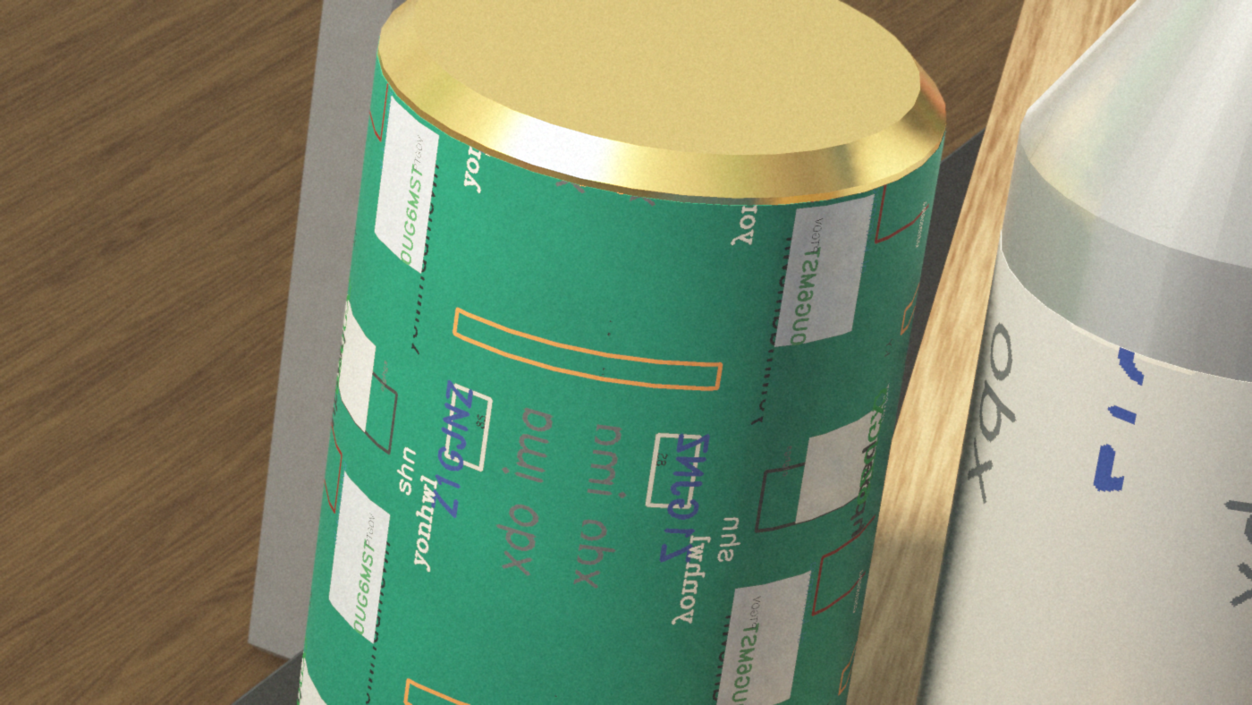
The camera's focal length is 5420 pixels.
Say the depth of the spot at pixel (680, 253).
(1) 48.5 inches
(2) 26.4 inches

2

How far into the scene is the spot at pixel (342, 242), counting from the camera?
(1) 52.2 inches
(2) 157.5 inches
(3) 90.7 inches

3

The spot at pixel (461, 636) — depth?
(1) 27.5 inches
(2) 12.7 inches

1

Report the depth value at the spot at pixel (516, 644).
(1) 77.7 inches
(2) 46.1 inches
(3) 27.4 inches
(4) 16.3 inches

3

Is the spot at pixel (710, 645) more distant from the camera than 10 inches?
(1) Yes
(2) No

1

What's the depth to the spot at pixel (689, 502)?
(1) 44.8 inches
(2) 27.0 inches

2

